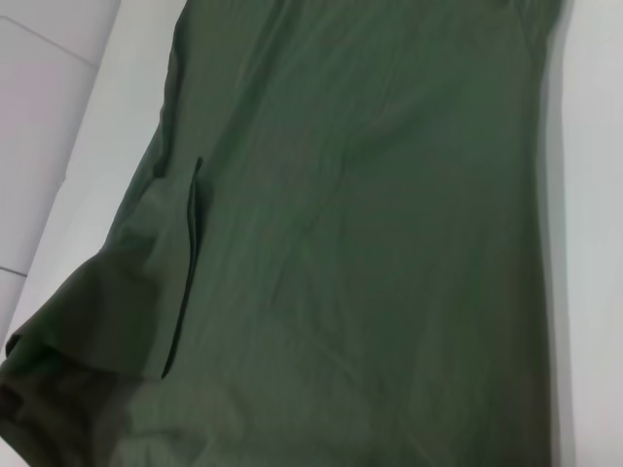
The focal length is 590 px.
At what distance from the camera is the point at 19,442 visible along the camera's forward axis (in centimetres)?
43.4

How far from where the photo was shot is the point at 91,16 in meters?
1.05

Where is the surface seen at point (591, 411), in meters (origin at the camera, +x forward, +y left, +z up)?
(0.201, -0.093, -0.059)

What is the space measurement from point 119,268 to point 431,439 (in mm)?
343

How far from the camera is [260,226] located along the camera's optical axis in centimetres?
38.8

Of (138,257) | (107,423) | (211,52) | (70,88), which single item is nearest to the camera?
(107,423)

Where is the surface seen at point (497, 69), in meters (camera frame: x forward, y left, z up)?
(0.268, -0.081, 0.075)

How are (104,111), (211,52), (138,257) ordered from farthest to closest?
(104,111)
(211,52)
(138,257)

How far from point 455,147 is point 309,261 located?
0.10 m

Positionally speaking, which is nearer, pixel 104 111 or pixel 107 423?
pixel 107 423

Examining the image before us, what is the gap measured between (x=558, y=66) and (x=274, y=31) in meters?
0.28

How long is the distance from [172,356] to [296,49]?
243 mm

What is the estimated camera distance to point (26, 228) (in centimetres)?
91.8

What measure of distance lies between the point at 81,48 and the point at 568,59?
96.2 centimetres

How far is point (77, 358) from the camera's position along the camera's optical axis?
450 millimetres

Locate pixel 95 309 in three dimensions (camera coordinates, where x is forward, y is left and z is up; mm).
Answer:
(465, 173, -58)

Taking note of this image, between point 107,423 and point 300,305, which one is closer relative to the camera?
point 300,305

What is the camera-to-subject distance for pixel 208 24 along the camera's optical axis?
631 mm

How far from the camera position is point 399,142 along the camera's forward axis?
0.30 metres

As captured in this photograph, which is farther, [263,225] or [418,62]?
[263,225]

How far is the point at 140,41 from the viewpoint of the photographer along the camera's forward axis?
85.6cm

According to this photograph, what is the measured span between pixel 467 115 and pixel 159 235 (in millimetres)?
313

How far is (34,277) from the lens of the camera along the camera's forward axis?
85.0 centimetres
